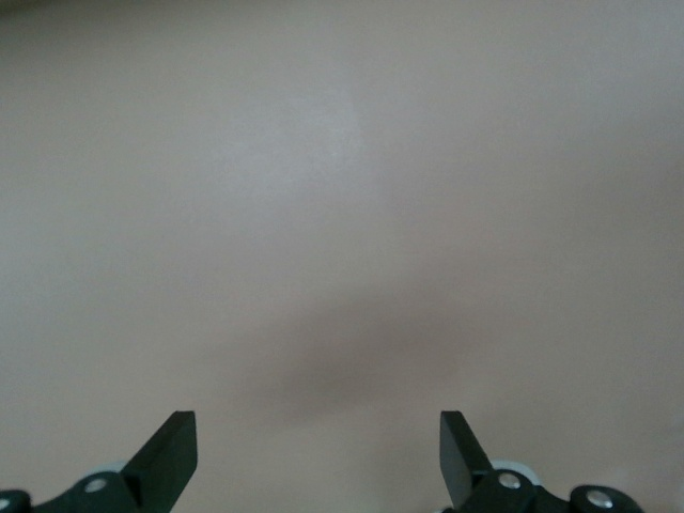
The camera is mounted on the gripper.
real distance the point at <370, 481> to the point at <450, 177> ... 44.5 centimetres.
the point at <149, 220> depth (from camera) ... 54.1 centimetres.
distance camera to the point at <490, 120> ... 53.3 centimetres.
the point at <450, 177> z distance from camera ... 54.3 centimetres.
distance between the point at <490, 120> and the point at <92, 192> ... 52.4 centimetres.
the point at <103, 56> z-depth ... 51.6 centimetres.
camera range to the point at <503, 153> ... 54.0 centimetres.
